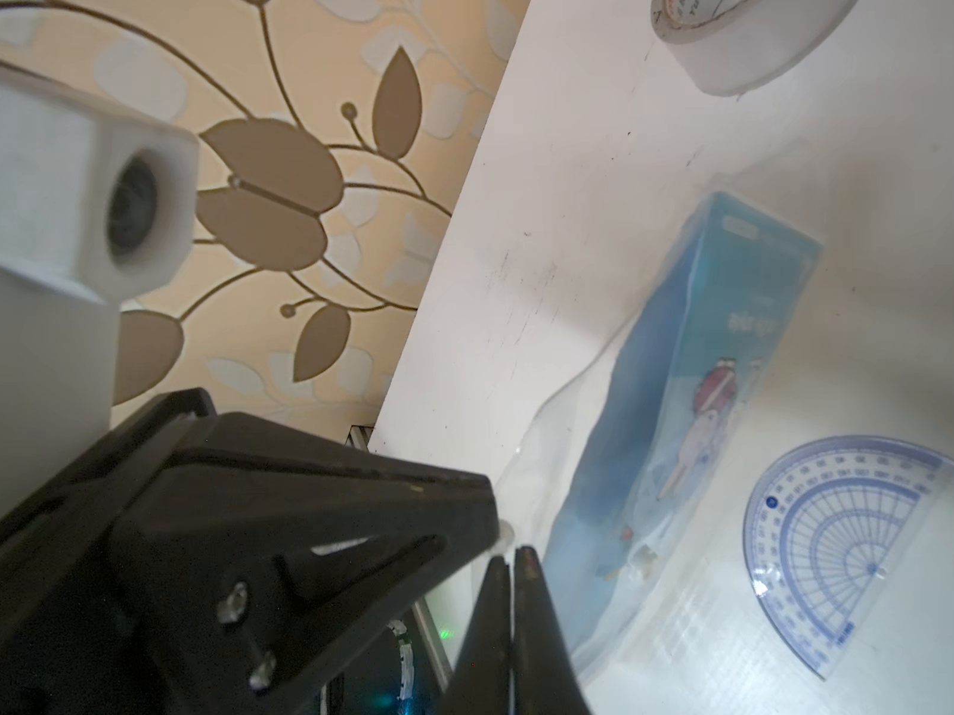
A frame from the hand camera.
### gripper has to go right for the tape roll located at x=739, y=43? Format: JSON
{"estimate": true}

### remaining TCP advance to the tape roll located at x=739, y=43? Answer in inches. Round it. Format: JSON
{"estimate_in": 8}

